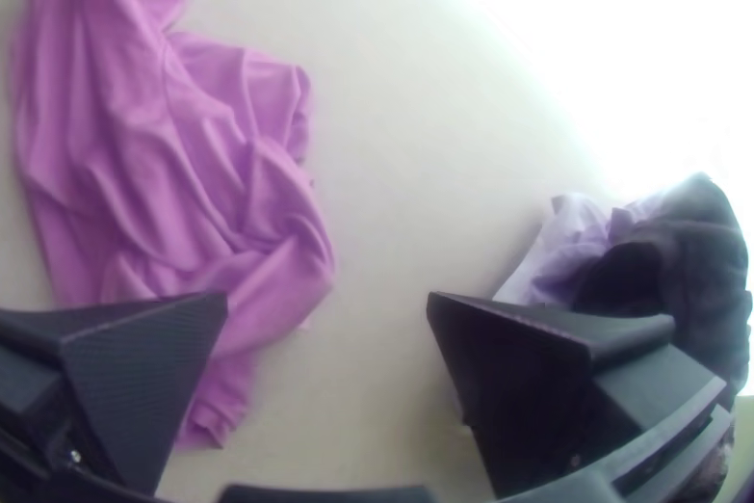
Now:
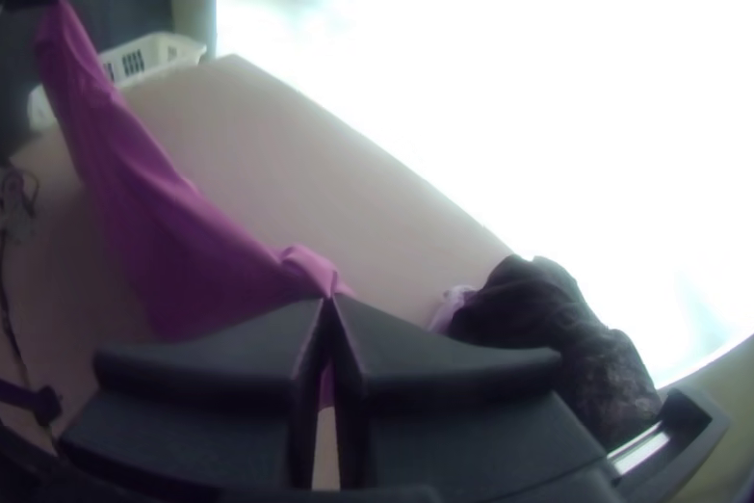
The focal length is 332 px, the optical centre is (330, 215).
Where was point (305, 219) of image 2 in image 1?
[348, 23]
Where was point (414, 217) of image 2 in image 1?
[514, 69]
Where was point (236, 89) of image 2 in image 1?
out of view
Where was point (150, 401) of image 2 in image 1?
on the gripper
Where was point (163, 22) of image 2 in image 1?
out of view
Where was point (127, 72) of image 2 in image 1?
out of view
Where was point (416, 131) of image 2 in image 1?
out of view
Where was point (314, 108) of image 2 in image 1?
out of view
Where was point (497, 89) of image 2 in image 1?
out of view
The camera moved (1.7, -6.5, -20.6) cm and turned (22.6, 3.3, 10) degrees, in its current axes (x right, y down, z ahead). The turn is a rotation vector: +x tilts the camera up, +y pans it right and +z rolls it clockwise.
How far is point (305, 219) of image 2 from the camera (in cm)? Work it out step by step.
In image 1: (348, 23)
Lens distortion: too large to triangulate
Depth ≈ 51.9 cm
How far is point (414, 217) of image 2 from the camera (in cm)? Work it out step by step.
In image 1: (514, 69)
Lens distortion: too large to triangulate
Depth ≈ 55.3 cm
